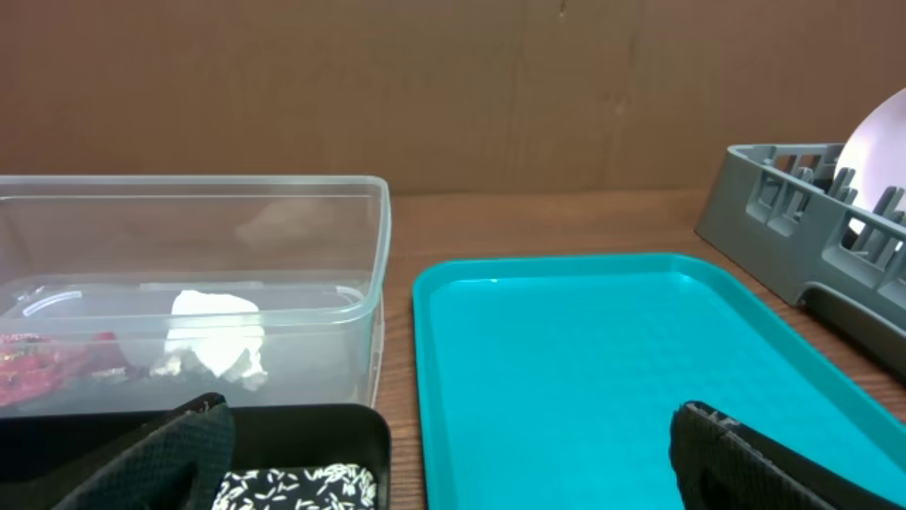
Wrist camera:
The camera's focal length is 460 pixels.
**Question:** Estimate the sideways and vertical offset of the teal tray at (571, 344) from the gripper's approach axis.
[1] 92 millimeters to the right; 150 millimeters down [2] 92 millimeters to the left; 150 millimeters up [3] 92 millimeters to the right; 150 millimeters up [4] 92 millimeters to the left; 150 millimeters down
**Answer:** 1

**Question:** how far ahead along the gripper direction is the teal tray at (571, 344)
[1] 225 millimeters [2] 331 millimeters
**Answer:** 1

